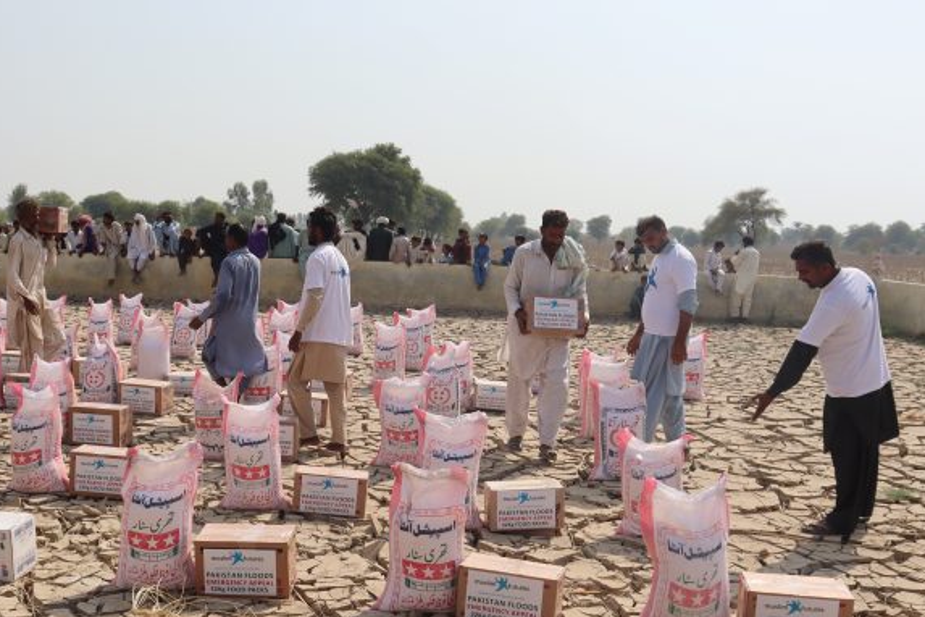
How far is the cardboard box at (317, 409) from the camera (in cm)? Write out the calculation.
Edges: (280, 409), (327, 409)
Real size ≈ 35.7 cm
Size in pixels = 327 − 280 = 47 px
Focal length ≈ 1000 px
Distance from the camera = focal length × real size ÷ size in pixels = 1000 × 35.7 ÷ 47 = 759.6 cm
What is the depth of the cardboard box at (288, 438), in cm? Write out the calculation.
Edges: (287, 415), (291, 461)
Real size ≈ 30.7 cm
Size in pixels = √((291 − 287)² + (461 − 415)²) = 46 px
Distance from the camera = focal length × real size ÷ size in pixels = 1000 × 30.7 ÷ 46 = 667.4 cm
